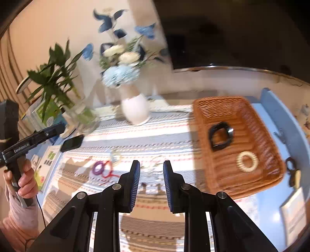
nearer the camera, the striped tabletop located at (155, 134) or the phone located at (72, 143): the striped tabletop
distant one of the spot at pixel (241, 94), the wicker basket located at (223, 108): the spot at pixel (241, 94)
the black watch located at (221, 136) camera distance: 0.29 m
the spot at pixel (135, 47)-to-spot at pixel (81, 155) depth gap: 0.13 m
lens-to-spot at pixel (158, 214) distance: 0.21 m
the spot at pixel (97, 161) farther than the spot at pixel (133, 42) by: 0.08 m
